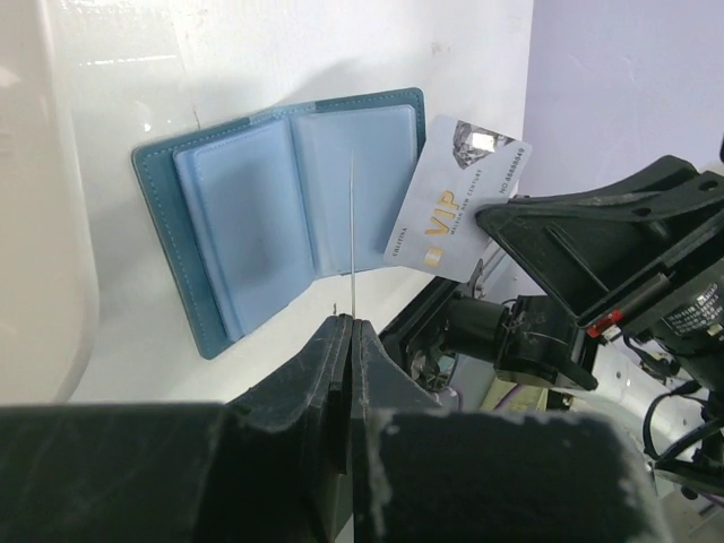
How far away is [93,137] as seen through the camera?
15.3 cm

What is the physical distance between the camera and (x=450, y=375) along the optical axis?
54.2cm

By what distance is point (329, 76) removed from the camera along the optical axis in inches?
9.86

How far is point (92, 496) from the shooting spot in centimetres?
3.0

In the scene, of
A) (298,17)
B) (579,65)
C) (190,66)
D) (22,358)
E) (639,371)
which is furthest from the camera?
(579,65)

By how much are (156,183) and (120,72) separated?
0.041 m

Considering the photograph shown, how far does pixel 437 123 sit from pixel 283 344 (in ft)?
0.497

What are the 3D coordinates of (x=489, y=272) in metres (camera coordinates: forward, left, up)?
(0.595, -0.164, 0.005)

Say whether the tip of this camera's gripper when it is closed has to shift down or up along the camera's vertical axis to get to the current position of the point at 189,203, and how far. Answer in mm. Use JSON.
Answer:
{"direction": "up", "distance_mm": 47}

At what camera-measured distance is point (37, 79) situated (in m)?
0.136

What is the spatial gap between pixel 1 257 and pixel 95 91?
0.206 ft

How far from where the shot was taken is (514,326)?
42.1 centimetres

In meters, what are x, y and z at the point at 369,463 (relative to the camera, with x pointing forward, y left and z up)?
(0.031, 0.000, -0.013)

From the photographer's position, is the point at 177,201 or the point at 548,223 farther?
the point at 548,223

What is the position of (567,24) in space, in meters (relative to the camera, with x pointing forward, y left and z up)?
(0.557, -0.255, 0.320)

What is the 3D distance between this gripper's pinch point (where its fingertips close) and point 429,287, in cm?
29.5

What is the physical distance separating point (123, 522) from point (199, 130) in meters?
0.186

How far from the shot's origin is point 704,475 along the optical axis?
0.464m

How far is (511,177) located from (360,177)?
0.079 m

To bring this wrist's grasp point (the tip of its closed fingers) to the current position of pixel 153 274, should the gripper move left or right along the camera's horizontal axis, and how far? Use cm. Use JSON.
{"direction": "left", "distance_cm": 8.4}

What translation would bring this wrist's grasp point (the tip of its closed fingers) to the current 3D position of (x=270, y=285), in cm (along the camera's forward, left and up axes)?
(8.3, 4.6, 1.1)

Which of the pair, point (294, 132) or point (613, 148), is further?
point (613, 148)

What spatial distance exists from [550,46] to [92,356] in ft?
2.077

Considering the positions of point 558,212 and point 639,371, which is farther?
point 639,371

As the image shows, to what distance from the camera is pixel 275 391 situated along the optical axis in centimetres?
8.3

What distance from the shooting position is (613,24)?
0.534 meters

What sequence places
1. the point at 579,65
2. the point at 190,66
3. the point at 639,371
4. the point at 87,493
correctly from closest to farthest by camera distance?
the point at 87,493, the point at 190,66, the point at 639,371, the point at 579,65
